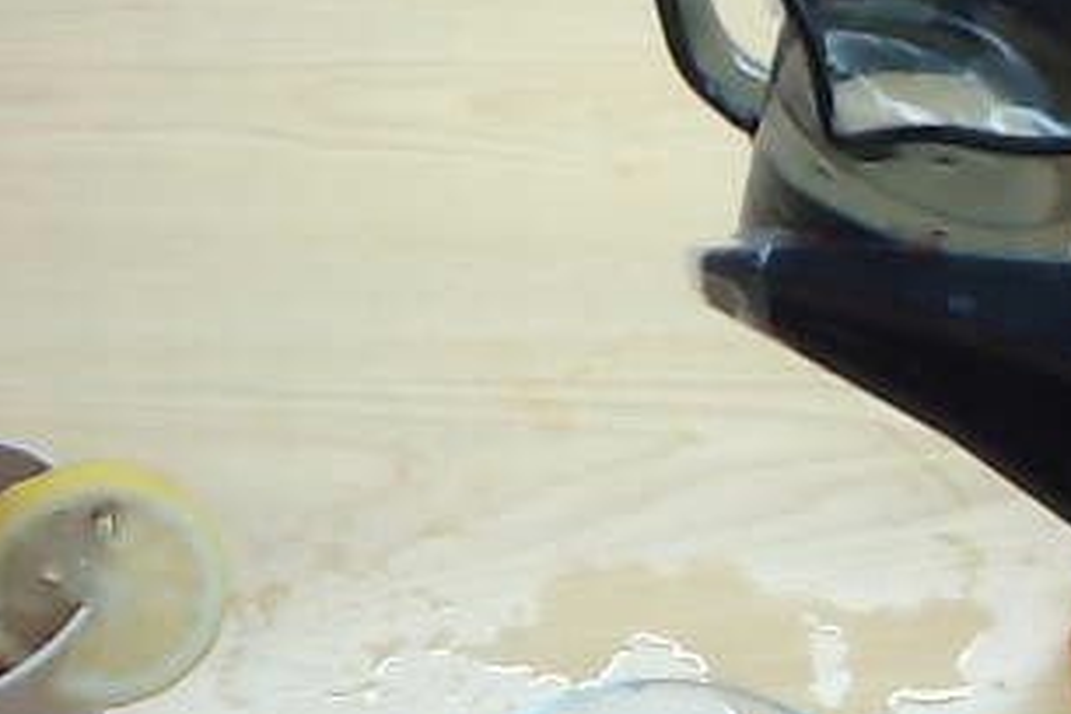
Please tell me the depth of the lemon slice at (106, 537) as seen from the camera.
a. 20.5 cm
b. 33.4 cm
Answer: b
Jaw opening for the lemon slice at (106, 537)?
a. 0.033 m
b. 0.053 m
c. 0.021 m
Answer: b
